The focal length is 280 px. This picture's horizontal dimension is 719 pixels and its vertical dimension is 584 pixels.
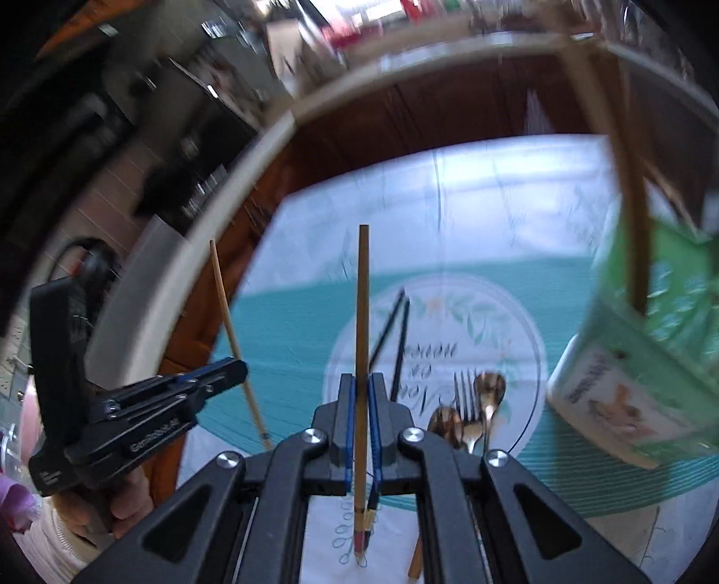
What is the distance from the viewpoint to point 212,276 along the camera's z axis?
48.6 centimetres

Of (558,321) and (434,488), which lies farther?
(558,321)

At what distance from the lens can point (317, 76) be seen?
2.408 feet

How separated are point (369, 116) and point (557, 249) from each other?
0.69 meters

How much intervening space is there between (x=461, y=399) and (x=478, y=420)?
0.02m

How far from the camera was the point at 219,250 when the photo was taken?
50.2cm

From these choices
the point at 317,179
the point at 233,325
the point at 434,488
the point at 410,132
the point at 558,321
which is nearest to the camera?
the point at 434,488

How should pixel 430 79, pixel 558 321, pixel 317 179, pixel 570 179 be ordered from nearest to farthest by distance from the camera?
pixel 558 321 → pixel 570 179 → pixel 430 79 → pixel 317 179

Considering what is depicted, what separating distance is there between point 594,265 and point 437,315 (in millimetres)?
154

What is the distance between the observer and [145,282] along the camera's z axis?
402 millimetres

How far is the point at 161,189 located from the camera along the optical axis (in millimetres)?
519

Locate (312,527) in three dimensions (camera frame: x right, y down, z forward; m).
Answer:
(-0.041, 0.183, 0.177)

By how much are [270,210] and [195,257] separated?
0.821ft

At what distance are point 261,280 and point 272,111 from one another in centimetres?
81.9

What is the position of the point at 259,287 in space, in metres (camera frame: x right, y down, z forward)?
(-0.151, -0.034, 0.391)

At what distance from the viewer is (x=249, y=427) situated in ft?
0.87

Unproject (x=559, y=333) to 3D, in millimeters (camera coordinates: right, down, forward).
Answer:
(149, 17, 168)

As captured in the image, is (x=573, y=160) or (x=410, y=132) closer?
(x=573, y=160)

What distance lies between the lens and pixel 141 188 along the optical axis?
67.3 cm

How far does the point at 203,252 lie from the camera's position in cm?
46.2

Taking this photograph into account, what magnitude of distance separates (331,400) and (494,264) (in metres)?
0.19

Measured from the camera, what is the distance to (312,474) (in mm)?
63

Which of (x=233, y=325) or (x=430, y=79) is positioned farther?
(x=430, y=79)
